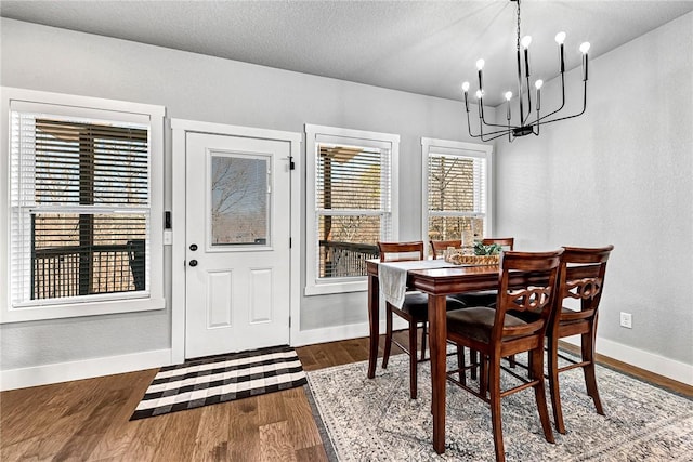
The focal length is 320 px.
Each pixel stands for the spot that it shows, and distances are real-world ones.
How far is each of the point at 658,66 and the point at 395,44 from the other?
83.0 inches

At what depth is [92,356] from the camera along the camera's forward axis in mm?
2564

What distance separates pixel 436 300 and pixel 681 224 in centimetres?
225

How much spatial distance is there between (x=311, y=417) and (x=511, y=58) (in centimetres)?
341

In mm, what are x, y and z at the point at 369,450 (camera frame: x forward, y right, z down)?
(1693, 123, 1165)

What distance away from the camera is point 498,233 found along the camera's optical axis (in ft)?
13.5

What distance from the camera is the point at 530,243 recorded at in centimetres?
371

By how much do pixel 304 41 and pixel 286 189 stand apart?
1295 millimetres

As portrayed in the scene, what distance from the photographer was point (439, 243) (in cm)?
295

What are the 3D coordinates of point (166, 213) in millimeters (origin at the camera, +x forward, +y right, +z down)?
(2760, -1558, -150)

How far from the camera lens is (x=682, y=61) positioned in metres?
2.42

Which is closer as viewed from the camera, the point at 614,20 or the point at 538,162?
the point at 614,20

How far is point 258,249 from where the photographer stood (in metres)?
3.07

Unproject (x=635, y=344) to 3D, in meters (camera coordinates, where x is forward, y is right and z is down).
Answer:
(2.72, 2.46, 0.97)

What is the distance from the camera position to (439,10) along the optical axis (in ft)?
7.48

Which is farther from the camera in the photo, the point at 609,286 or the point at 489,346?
the point at 609,286

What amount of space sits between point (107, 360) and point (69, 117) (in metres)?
1.95

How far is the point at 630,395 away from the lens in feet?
7.22

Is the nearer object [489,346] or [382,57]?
[489,346]

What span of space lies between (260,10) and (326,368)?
282 cm

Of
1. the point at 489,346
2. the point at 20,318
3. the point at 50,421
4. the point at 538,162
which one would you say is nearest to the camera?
the point at 489,346

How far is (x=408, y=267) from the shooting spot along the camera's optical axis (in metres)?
2.10

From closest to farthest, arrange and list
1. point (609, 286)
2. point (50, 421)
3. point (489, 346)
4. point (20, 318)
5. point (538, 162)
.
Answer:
point (489, 346)
point (50, 421)
point (20, 318)
point (609, 286)
point (538, 162)
